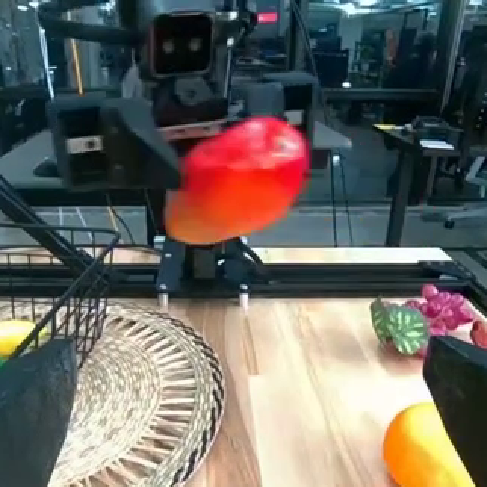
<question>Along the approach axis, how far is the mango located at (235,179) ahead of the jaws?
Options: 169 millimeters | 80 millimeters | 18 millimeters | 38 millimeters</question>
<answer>169 millimeters</answer>
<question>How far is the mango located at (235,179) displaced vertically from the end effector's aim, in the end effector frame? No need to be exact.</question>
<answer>9 millimeters up</answer>
